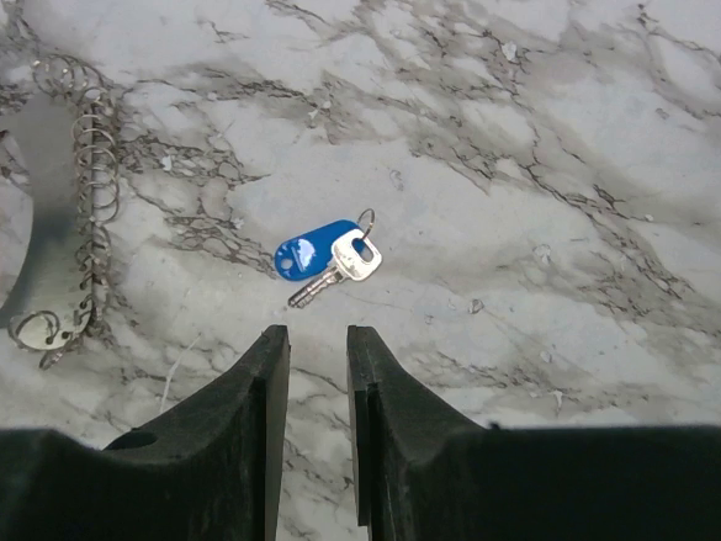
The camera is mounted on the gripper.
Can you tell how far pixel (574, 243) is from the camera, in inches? 11.0 inches
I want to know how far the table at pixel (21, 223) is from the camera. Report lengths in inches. 11.3 inches
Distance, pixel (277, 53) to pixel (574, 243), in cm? 19.8 centimetres
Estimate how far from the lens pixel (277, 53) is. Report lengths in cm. 31.0 centimetres
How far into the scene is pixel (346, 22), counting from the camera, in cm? 31.4 centimetres
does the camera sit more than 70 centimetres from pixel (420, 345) no
